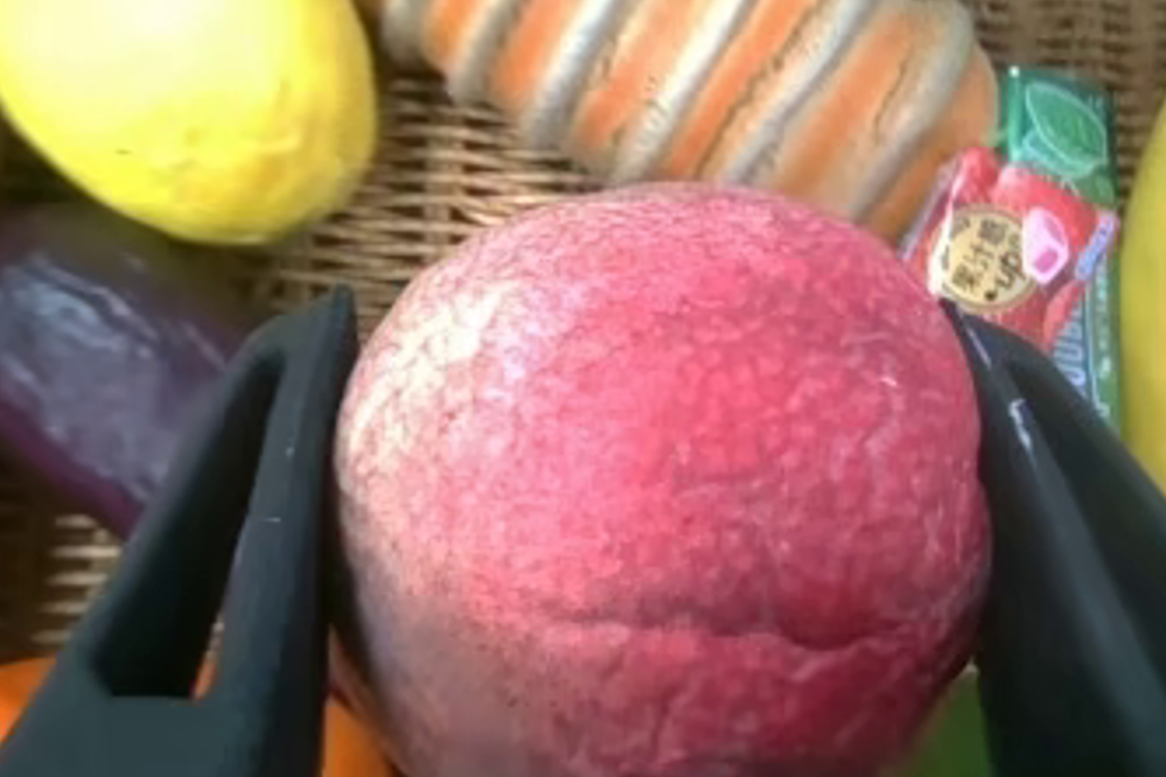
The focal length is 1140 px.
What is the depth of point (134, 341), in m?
0.18
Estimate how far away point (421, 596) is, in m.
0.10
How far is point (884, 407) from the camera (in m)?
0.10
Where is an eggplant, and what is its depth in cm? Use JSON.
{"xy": [96, 320], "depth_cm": 17.8}
